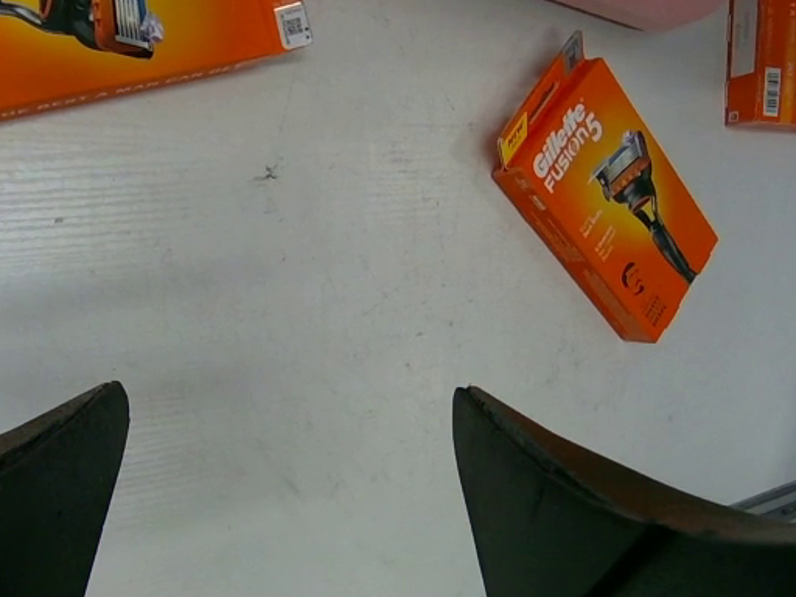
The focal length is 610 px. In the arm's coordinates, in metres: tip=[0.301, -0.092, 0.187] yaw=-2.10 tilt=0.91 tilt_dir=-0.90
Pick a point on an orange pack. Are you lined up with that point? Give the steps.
Orange pack: pixel (583, 170)
Going straight down, the gripper lands at: (157, 339)
Error right in the image: about 0.263 m
Error up in the image: about 0.104 m
Image right, in the arm's axes = (cos(yaw), sin(yaw)) = (cos(-2.10), sin(-2.10)) = (-0.505, -0.863)
Image up, in the arm's axes = (-sin(yaw), cos(yaw)) = (0.863, -0.505)
Move = error right * image right + error up * image up = 0.263 * (-0.505, -0.863) + 0.104 * (0.863, -0.505) = (-0.043, -0.279) m
New position = tip + move = (0.301, -0.092) + (-0.043, -0.279) = (0.258, -0.371) m
Length of the move = sqrt((-0.043)^2 + (-0.279)^2) = 0.282 m
Lined up (within 0.02 m)? 0.282 >= 0.02, so no
